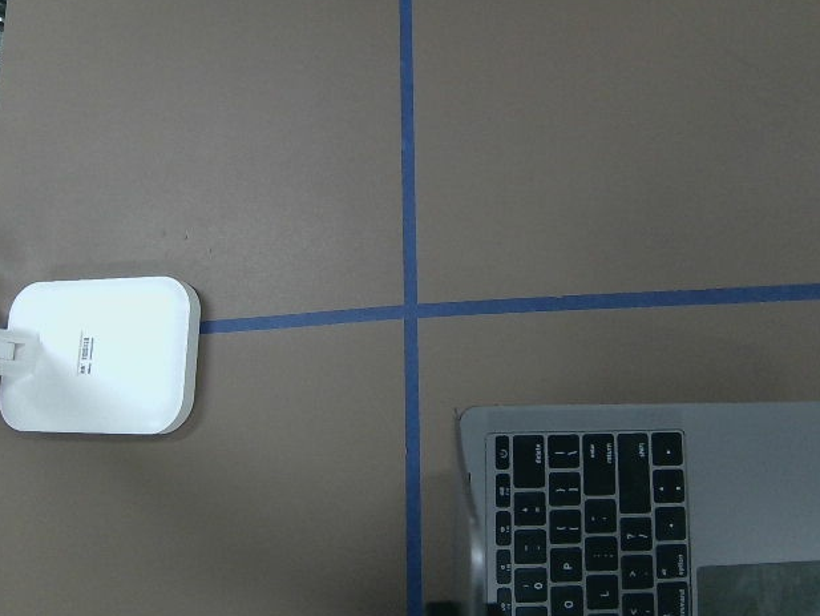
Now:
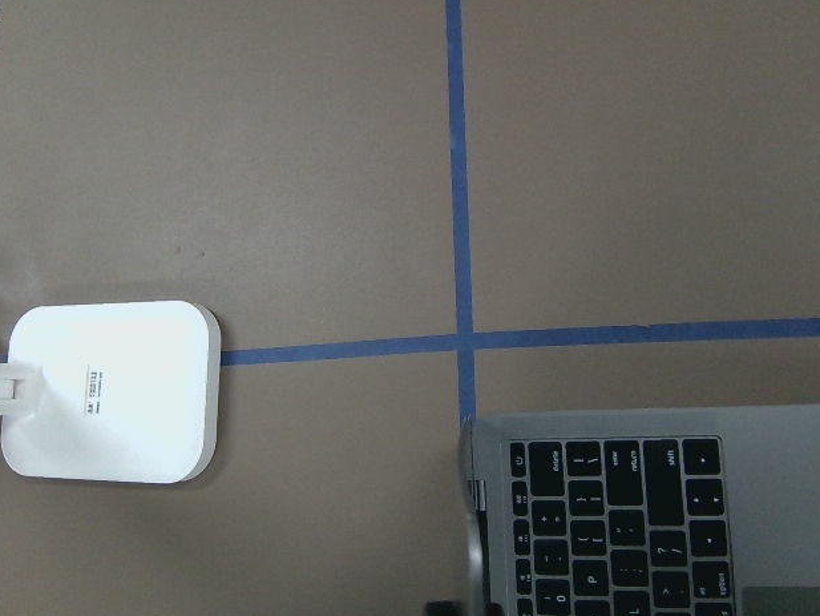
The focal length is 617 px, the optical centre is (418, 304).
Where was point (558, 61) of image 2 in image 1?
[493, 79]
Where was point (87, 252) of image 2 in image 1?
[82, 235]
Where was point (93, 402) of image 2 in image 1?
[85, 364]
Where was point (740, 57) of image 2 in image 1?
[639, 79]
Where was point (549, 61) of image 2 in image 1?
[485, 78]
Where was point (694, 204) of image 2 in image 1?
[599, 198]
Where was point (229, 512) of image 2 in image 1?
[204, 460]
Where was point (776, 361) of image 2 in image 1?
[661, 326]
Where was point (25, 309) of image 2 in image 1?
[25, 284]
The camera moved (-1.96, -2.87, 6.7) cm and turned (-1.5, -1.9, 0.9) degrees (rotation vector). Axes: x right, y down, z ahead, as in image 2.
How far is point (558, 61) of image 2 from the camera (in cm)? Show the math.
In image 1: (493, 79)
Lens distortion: small
Without the rotation = (493, 79) rotated by (1.5, 1.9, -0.9) degrees = (511, 58)
Disparity in x = 511 - 558 = -47 px
Pixels from centre = 511 - 418 = 93 px
Depth = (focal length * move right - pixels from centre * move ahead) / disparity = (617 * (-1.96) - 93 * 6.7) / (-47) = (-1209.32 - 623.1) / (-47) = -1832.42 / (-47) = 39.0 cm
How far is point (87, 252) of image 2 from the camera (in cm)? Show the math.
In image 1: (82, 235)
Lens distortion: small
Without the rotation = (82, 235) rotated by (1.5, 1.9, -0.9) degrees = (106, 225)
Disparity in y = 225 - 252 = -27 px
Pixels from centre = 225 - 304 = -79 px
Depth = (focal length * move down - pixels from centre * move ahead) / disparity = (617 * (-2.87) - (-79) * 6.7) / (-27) = (-1770.79 - (-529.3)) / (-27) = -1241.49 / (-27) = 46.0 cm
